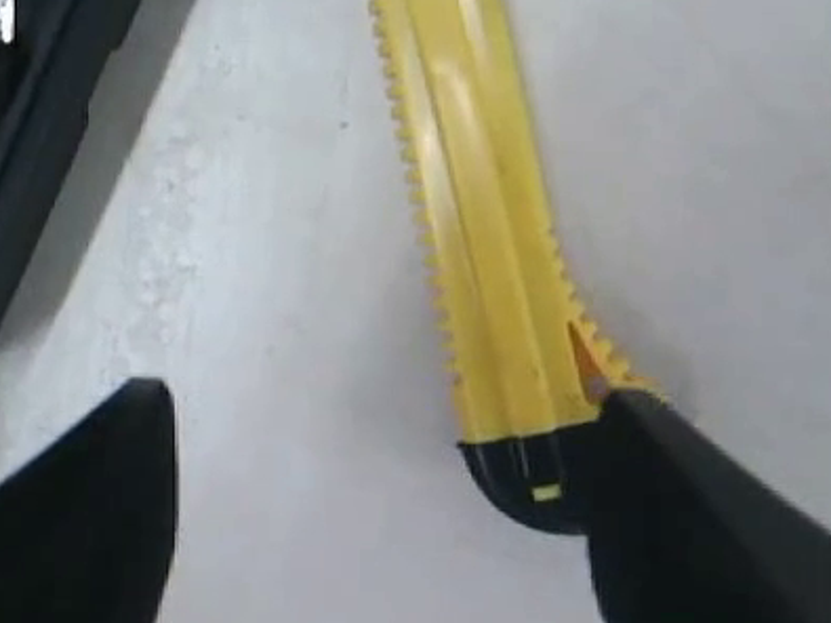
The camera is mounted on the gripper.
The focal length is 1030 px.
gripper lateral delta to the yellow utility knife (mm; use signs: + is right) = 30
fingers to the yellow utility knife forward along the tool axis (mm) = 60
